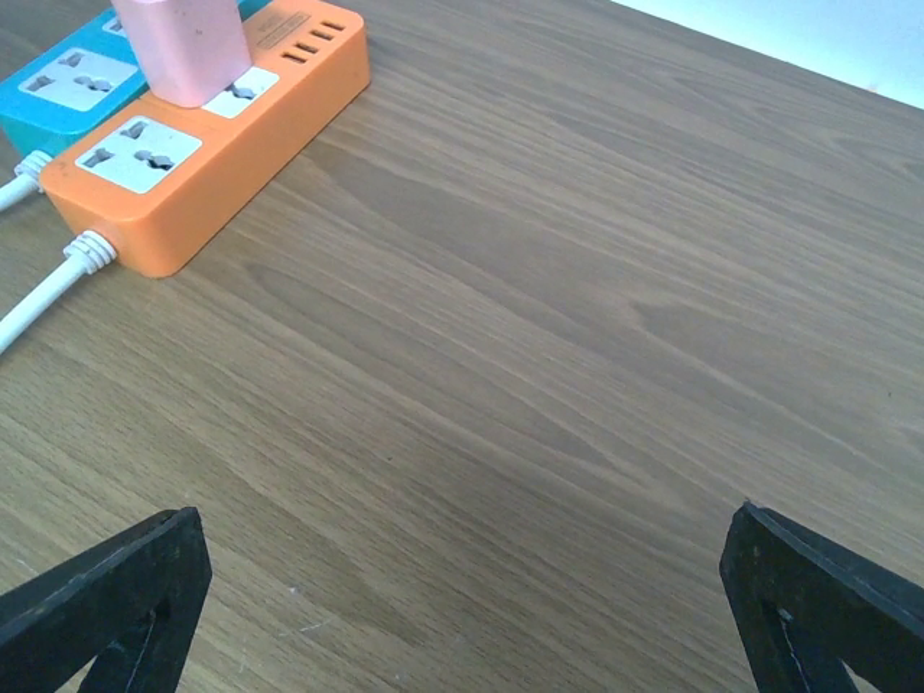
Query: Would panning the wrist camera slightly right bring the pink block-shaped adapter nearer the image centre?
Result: no
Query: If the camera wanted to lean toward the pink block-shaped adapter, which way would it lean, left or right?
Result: left
